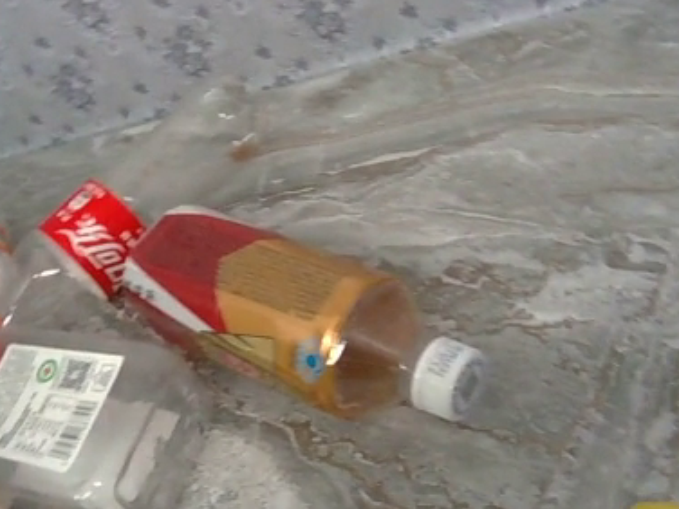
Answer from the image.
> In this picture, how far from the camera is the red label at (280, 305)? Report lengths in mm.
297 millimetres
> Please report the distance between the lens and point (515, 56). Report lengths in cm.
46.6 centimetres
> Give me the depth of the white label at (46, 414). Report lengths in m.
0.319 metres
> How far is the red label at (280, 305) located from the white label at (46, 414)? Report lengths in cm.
12.8 centimetres
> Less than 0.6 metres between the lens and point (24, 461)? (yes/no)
yes
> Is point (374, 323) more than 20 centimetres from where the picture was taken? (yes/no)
yes
